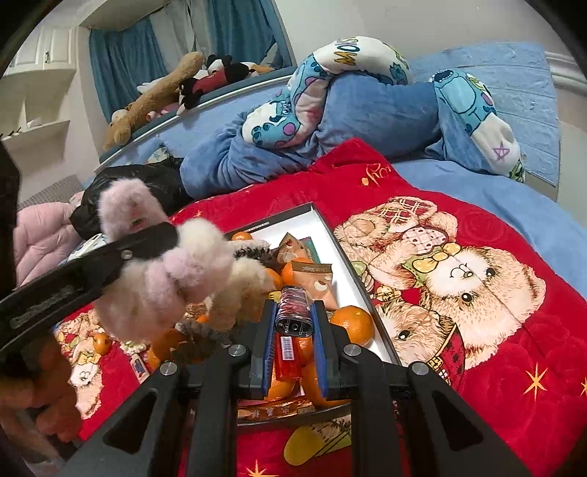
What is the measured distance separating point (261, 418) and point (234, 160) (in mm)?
713

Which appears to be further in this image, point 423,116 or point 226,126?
point 226,126

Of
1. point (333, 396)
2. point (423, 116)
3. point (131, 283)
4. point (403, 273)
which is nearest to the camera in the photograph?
point (333, 396)

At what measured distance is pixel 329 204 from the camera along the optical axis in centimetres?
41.4

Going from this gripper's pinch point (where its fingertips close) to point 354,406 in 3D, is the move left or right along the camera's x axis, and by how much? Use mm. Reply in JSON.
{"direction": "right", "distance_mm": 18}

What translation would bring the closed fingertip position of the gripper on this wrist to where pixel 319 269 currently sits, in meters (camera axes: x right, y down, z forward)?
(0.026, -0.016, 0.098)

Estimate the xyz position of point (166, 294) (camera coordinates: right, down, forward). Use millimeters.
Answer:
(-65, 23, 102)

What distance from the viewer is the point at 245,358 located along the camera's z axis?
7.6cm

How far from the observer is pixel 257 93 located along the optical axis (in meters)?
1.02

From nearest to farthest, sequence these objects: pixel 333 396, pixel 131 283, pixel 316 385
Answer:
pixel 333 396, pixel 131 283, pixel 316 385

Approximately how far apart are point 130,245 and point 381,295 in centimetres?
21.9

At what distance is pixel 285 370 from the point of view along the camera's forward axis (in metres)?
0.14

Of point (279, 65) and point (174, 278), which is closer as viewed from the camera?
point (174, 278)

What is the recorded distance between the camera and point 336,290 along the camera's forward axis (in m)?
0.23

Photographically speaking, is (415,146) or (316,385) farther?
(415,146)

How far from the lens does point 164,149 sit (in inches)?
41.04

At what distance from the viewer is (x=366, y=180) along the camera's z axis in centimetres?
45.4

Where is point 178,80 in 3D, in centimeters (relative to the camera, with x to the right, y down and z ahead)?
(-67.0, -98.5, 91.8)

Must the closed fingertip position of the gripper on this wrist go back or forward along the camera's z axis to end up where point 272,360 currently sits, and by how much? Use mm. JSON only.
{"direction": "back", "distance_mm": 48}

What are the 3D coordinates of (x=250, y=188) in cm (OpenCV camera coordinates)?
(-12.1, -17.5, 63.0)

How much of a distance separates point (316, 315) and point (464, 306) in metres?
0.16

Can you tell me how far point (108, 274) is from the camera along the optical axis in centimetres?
7.9

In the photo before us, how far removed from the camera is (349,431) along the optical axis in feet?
0.41

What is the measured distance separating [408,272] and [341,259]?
79 millimetres

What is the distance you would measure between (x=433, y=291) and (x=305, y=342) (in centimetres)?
13.5

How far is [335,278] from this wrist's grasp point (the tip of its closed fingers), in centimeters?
12.7

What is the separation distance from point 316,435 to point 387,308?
0.14 meters
